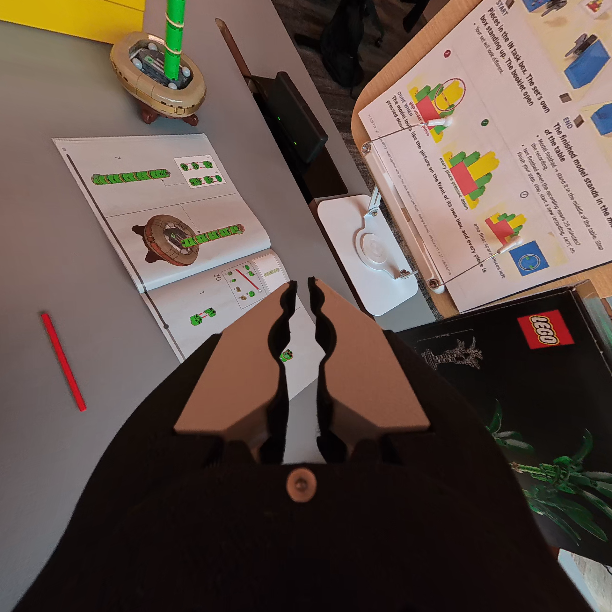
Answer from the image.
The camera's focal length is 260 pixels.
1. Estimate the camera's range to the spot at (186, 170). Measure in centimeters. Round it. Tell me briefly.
Somewhere near 35cm.
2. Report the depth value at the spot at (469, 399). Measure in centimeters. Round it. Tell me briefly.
About 24cm.
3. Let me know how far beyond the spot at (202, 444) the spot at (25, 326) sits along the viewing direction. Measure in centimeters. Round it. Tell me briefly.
By about 17cm.
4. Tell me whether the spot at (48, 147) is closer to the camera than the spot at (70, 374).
No
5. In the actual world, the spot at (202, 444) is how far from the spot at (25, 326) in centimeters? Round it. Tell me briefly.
28cm
